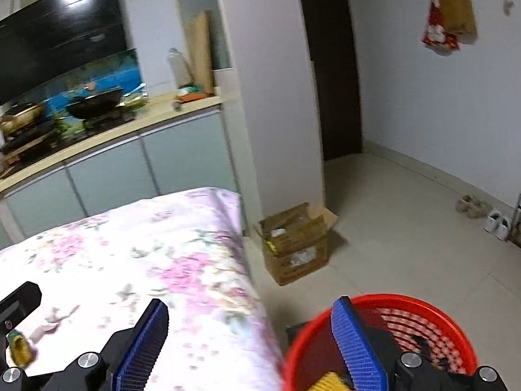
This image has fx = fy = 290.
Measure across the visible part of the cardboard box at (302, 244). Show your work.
True span ≈ 29.7 cm
Edge pixels: (289, 209), (312, 271)
Apparent span = √((312 - 289)² + (271 - 209)²) = 66 px
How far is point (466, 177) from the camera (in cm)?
151.9
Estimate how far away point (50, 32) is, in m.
0.983
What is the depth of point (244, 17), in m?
0.807
